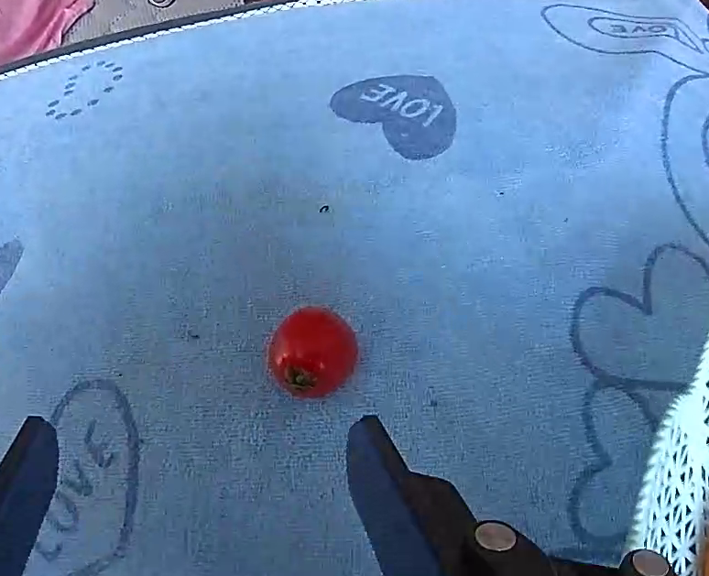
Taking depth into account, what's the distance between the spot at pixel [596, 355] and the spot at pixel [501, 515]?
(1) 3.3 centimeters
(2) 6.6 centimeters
(2) 6.6 centimeters
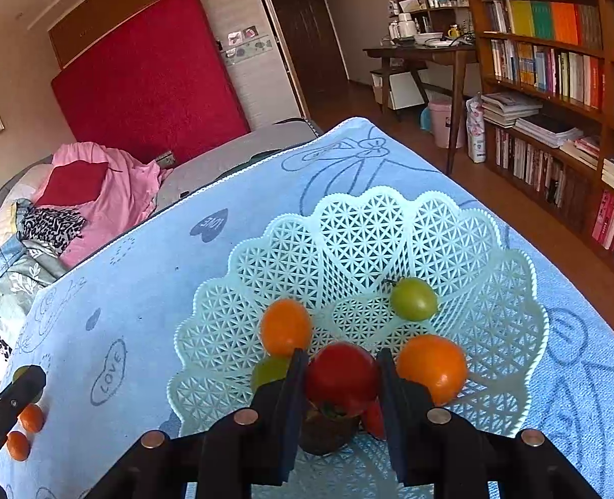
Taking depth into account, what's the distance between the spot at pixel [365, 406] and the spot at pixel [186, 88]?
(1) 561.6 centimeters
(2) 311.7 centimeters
(2) 311.7 centimeters
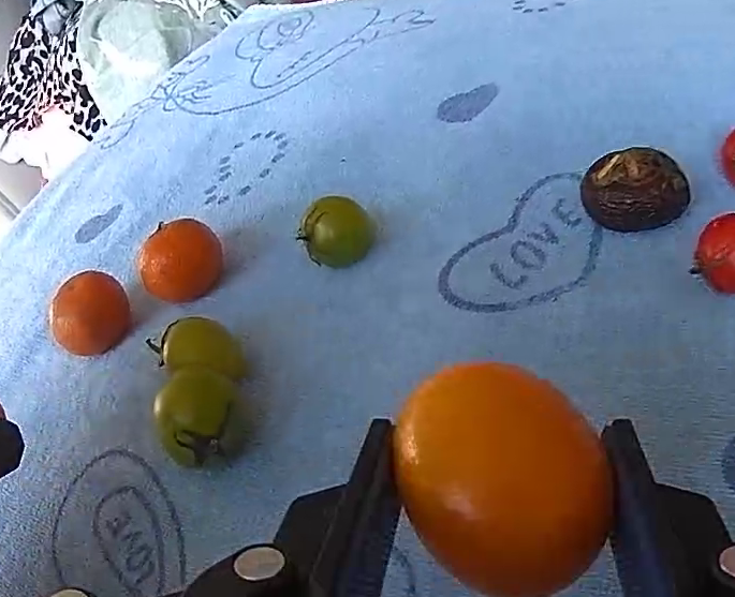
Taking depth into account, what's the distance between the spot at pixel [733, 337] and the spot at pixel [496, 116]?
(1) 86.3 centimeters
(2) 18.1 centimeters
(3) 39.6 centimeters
(2) 18.1 centimeters
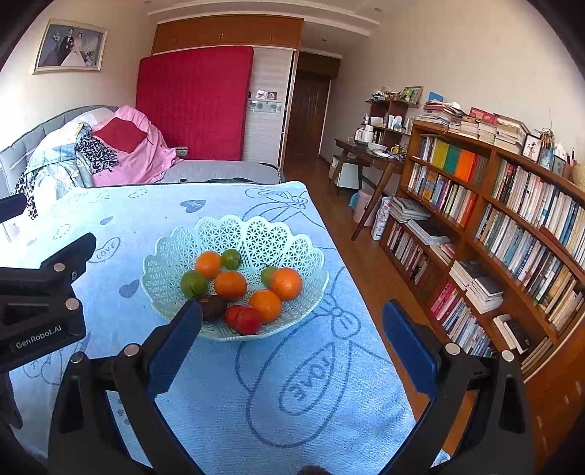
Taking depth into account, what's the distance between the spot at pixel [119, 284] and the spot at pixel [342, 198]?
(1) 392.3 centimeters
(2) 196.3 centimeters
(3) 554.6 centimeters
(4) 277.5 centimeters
(4) 277.5 centimeters
